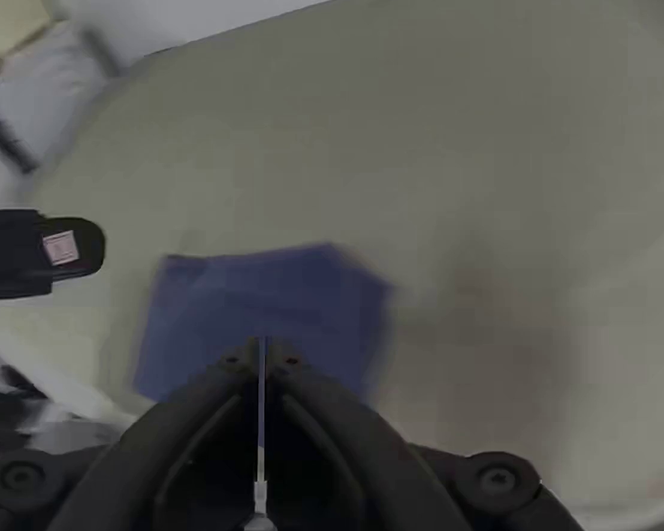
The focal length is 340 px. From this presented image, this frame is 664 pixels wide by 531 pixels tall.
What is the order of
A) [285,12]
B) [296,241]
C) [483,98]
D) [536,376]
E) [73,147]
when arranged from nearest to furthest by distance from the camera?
[536,376]
[296,241]
[483,98]
[73,147]
[285,12]

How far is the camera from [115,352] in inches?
13.13

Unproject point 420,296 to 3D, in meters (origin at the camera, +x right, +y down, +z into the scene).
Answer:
(0.073, 0.027, 0.281)

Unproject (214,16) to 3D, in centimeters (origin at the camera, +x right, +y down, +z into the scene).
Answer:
(-41.1, -92.2, 97.8)

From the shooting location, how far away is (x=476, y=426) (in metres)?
0.216

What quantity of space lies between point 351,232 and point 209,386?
0.861 ft

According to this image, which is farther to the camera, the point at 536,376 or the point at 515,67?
the point at 515,67

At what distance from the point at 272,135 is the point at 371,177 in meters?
0.184

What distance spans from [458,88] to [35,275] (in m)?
0.497

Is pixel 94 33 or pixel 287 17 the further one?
pixel 94 33

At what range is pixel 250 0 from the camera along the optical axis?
919 mm

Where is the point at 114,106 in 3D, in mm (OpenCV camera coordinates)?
(-656, -467, 803)

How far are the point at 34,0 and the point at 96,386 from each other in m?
1.641

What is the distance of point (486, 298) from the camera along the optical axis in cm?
26.4

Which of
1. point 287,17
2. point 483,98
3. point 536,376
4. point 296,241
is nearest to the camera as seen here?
point 536,376

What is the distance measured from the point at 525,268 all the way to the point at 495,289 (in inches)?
1.34

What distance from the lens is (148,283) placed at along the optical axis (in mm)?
368

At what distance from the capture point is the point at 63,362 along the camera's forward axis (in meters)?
0.350

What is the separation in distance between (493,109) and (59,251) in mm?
456

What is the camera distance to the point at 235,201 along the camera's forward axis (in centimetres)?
40.3

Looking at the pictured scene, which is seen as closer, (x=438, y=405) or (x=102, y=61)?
(x=438, y=405)

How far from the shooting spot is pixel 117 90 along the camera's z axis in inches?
35.65

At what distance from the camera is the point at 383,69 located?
0.483m
